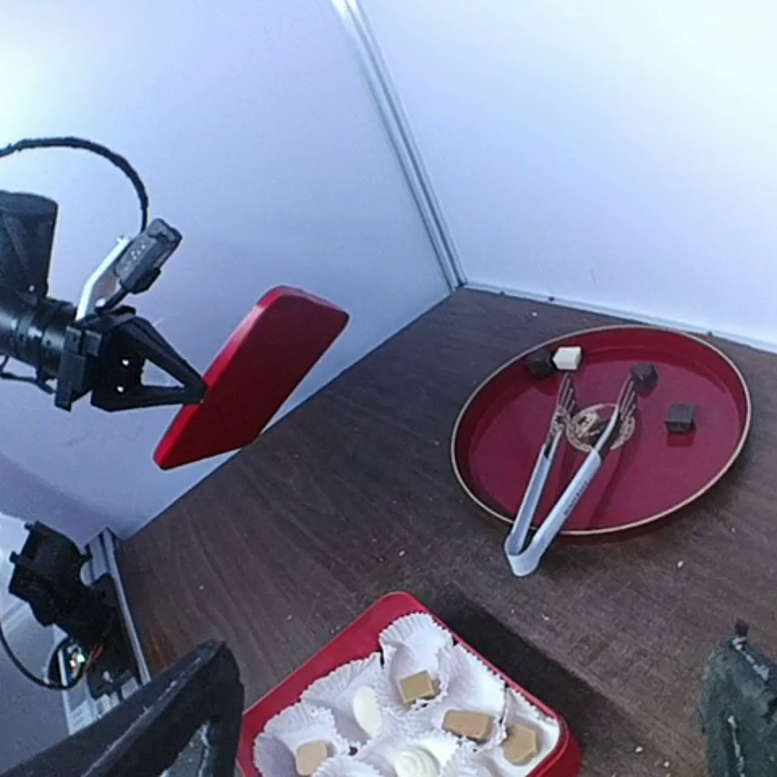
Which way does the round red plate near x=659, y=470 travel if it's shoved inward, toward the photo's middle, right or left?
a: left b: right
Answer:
a
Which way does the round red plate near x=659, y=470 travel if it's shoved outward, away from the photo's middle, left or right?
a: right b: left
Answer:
a
